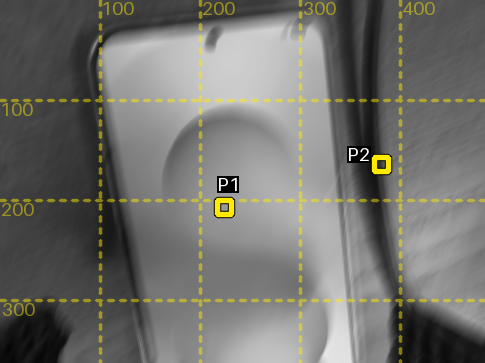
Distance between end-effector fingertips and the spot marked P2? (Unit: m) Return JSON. {"estimate_m": 0.07}
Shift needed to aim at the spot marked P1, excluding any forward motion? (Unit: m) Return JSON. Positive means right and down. {"right_m": 0.00, "down_m": -0.02}
